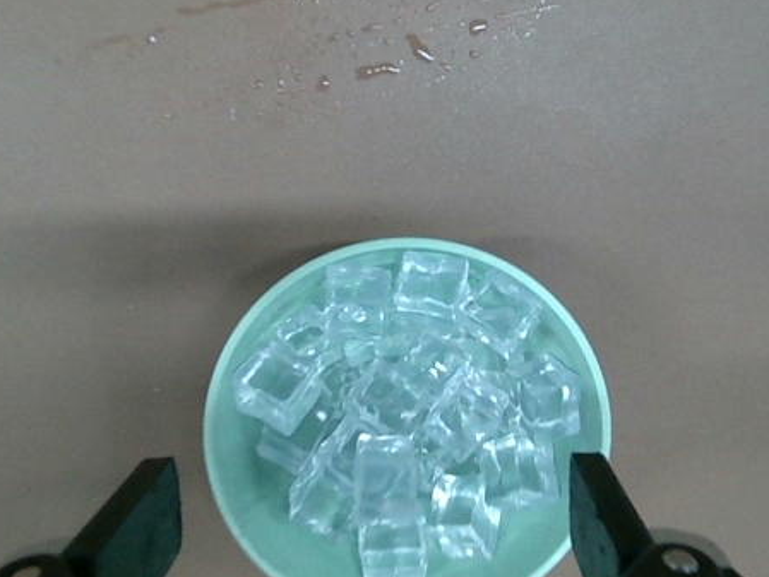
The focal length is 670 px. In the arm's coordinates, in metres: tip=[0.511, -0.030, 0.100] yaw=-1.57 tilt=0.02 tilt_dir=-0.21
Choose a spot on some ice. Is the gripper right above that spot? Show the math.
Ice: pixel (405, 404)
Where the gripper would land: (384, 375)
Error right in the image ≈ 0.006 m
Error up in the image ≈ -0.011 m
Image right, in the arm's axes = (cos(yaw), sin(yaw)) = (cos(-1.57), sin(-1.57)) = (0.001, -1.000)
Image up, in the arm's axes = (-sin(yaw), cos(yaw)) = (1.000, 0.001)
Move = error right * image right + error up * image up = 0.006 * (0.001, -1.000) + (-0.011) * (1.000, 0.001) = (-0.011, -0.006) m
New position = tip + move = (0.511, -0.030) + (-0.011, -0.006) = (0.500, -0.036) m
Length of the move = sqrt((-0.011)^2 + (-0.006)^2) = 0.013 m
Lined up (within 0.02 m)? 0.013 < 0.02, so yes
